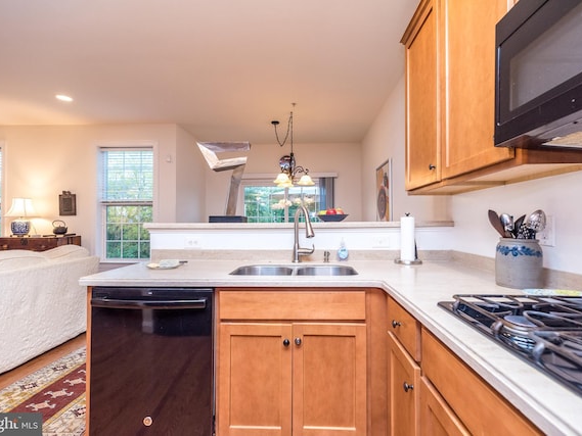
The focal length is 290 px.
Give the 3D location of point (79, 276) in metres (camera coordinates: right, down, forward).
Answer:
(-2.08, 0.57, 2.93)

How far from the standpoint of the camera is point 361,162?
18.0 feet

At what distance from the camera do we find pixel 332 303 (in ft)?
4.46

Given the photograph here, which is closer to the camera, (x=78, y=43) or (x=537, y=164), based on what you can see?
(x=537, y=164)

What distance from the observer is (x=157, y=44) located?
2.51 meters

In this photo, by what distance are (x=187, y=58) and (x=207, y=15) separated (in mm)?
678

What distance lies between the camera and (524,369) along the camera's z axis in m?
0.54

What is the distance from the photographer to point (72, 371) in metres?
2.31

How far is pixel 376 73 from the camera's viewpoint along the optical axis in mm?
2918

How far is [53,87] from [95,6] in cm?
183

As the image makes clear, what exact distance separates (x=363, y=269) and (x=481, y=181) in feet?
2.41

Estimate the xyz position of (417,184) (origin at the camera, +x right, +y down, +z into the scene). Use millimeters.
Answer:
(711, -188, 1606)

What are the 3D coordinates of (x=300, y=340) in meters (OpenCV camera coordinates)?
(0.05, 0.57, 1.36)

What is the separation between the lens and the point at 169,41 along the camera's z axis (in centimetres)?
247

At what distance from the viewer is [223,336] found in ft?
4.54

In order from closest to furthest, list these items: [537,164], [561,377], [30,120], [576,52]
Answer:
[561,377], [576,52], [537,164], [30,120]

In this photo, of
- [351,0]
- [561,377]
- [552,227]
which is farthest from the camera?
[351,0]

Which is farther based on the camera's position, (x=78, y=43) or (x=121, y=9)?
(x=78, y=43)

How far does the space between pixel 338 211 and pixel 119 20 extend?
86.4 inches

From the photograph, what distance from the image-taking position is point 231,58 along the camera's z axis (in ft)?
8.91

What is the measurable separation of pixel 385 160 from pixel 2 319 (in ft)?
12.6

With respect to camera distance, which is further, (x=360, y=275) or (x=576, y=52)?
(x=360, y=275)

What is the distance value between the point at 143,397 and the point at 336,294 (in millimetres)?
1003
